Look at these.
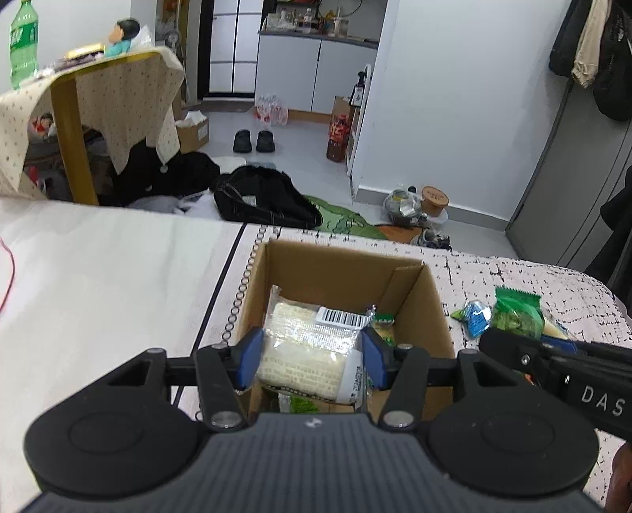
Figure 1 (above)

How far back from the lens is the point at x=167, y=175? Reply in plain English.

Along the camera's viewing axis, the point at x=167, y=175 is 112.0 cm out.

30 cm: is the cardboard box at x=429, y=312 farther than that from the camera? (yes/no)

No.

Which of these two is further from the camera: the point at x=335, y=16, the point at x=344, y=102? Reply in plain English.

Of the point at x=335, y=16 and the point at x=344, y=102, the camera is farther from the point at x=335, y=16.

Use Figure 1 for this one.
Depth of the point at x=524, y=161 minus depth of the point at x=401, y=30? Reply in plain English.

Behind the point at x=401, y=30, at a greater camera distance, sits the point at x=524, y=161, by 27.3 cm.

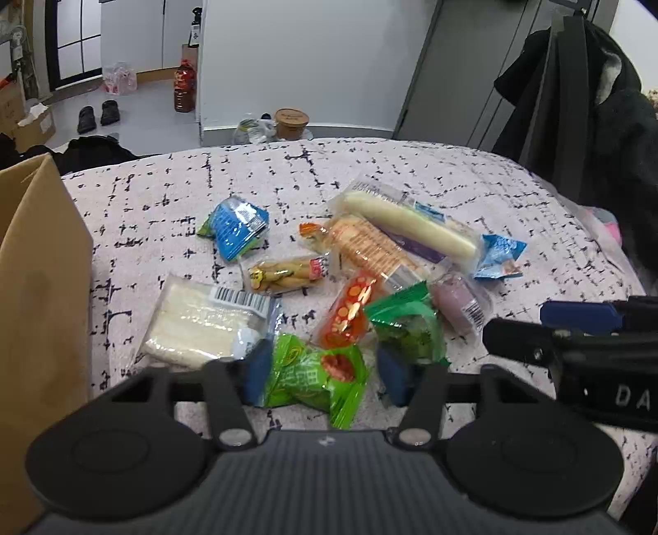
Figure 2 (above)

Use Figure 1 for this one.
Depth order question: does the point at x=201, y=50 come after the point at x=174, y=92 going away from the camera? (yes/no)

Yes.

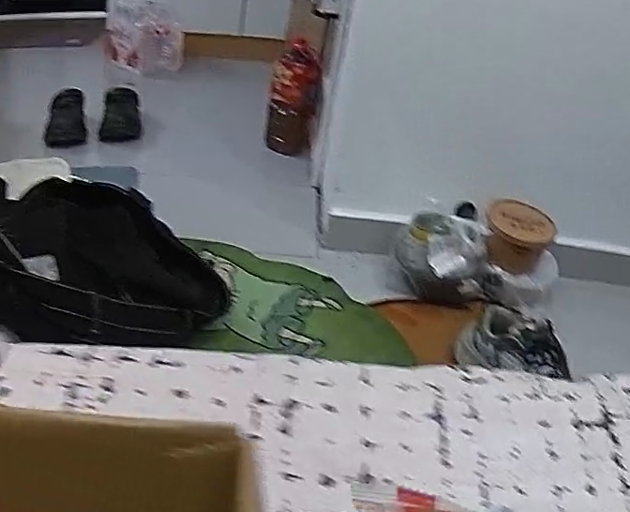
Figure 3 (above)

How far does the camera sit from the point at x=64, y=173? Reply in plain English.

Along the camera's viewing axis, the point at x=64, y=173 is 152.4 cm out.

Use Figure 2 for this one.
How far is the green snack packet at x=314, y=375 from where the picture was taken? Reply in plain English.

The camera is separated from the green snack packet at x=314, y=375 by 14.4 cm.

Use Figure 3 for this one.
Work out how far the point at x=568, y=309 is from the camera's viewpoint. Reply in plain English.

The point at x=568, y=309 sits 134.3 cm from the camera.

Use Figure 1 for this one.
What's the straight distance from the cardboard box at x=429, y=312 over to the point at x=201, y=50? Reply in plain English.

Measured point to point, the cardboard box at x=429, y=312 and the point at x=201, y=50 are 314.5 cm apart.

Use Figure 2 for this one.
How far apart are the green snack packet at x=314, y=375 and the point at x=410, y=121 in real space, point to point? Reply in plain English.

Between the green snack packet at x=314, y=375 and the point at x=410, y=121, the distance is 145.3 cm.

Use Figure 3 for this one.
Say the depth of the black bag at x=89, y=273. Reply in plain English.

The black bag at x=89, y=273 is at a depth of 93.5 cm.

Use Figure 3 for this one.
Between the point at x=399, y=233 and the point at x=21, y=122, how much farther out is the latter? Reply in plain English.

The depth gap between the point at x=399, y=233 and the farther point at x=21, y=122 is 56.8 cm.

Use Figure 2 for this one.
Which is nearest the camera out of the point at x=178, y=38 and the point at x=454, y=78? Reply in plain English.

In the depth comparison of the point at x=178, y=38 and the point at x=454, y=78, the closer one is the point at x=454, y=78.

